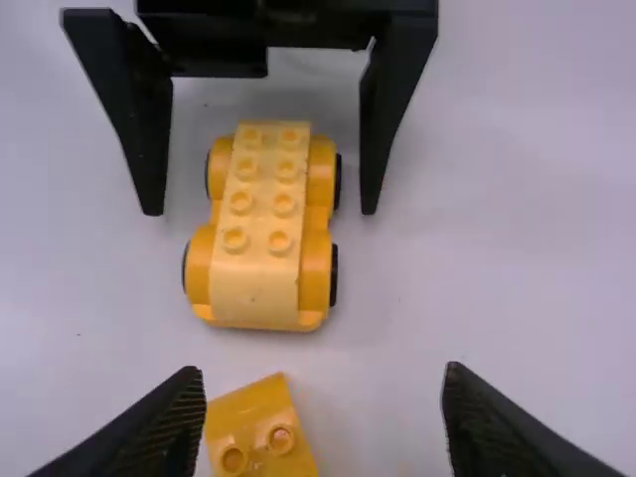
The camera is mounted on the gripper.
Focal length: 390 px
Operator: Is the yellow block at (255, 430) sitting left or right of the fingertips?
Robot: The yellow block at (255, 430)? left.
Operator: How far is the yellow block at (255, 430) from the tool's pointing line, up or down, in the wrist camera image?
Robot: 3.9 centimetres down relative to the gripper axis.
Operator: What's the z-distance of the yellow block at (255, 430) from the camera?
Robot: Close to 12.8 centimetres.
